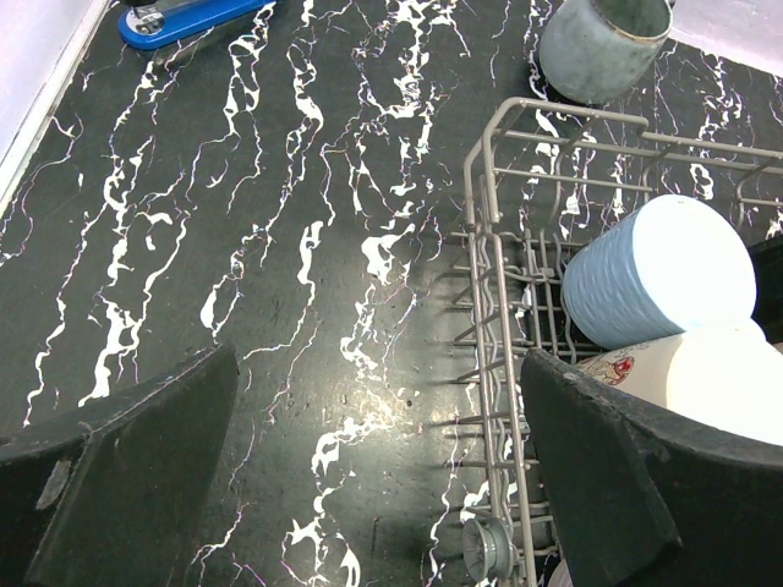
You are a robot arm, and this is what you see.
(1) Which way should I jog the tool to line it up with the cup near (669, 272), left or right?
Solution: That's right.
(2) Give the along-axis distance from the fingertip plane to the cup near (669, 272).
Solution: Around 126 millimetres to go.
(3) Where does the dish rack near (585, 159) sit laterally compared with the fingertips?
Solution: About 189 millimetres to the right, I think.
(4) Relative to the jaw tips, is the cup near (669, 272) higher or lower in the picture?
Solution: The cup near (669, 272) is higher in the picture.
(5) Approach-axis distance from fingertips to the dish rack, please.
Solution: Around 306 millimetres forward.
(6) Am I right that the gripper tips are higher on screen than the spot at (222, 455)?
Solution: Yes.
